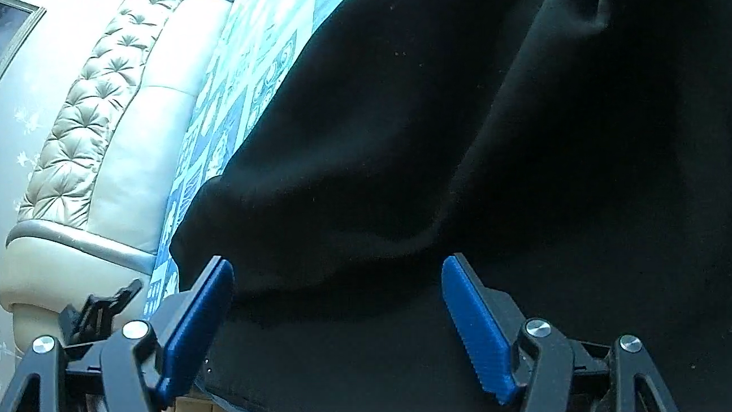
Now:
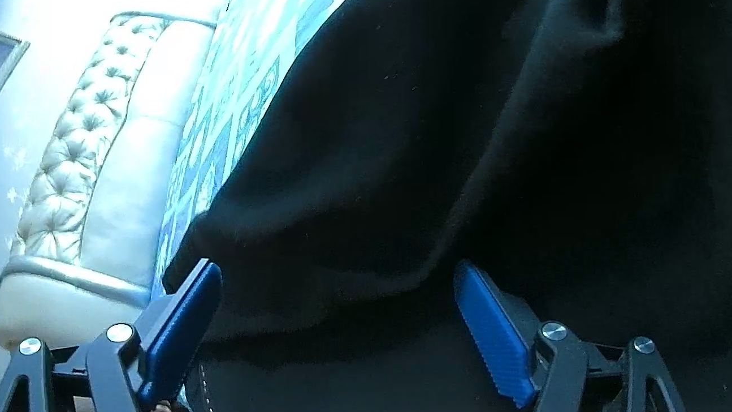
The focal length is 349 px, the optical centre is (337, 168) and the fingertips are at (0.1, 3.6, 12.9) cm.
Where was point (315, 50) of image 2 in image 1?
[331, 27]
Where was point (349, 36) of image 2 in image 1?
[364, 15]
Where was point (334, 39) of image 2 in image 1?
[350, 18]
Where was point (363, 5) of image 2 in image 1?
out of view
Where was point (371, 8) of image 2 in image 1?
out of view
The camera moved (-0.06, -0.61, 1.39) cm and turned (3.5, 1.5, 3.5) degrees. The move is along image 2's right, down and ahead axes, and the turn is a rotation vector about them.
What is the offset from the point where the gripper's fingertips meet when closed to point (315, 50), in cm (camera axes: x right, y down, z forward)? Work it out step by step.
Match in image 1: (331, 27)
Lens distortion: small
Corrected for the turn = (331, 27) rotated by (-3.5, -1.5, -3.5) degrees = (314, 52)
Disparity in y = 52 − 50 = 2 px, too small to triangulate
Depth by eye ≈ 16.5 cm
Right of the camera ≈ -1.1 cm
Down from the camera ≈ -5.9 cm
Offset = (right, down, depth) − fingertips = (-1.1, -5.9, 16.5) − (0.1, 3.6, 12.9) = (-1.2, -9.5, 3.6) cm
Would the fingertips close on that exact spot? no
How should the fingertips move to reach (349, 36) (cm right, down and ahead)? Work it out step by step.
Match in image 1: (364, 15)
Lens distortion: small
Corrected for the turn = (364, 15) rotated by (-3.5, -1.5, -3.5) degrees = (346, 39)
Disparity in x = 346 − 349 = -3 px, too small to triangulate
Depth by eye ≈ 15.1 cm
Right of the camera ≈ 0.5 cm
Down from the camera ≈ -6.0 cm
Offset = (right, down, depth) − fingertips = (0.5, -6.0, 15.1) − (0.1, 3.6, 12.9) = (0.4, -9.6, 2.2) cm
Would the fingertips close on that exact spot? no
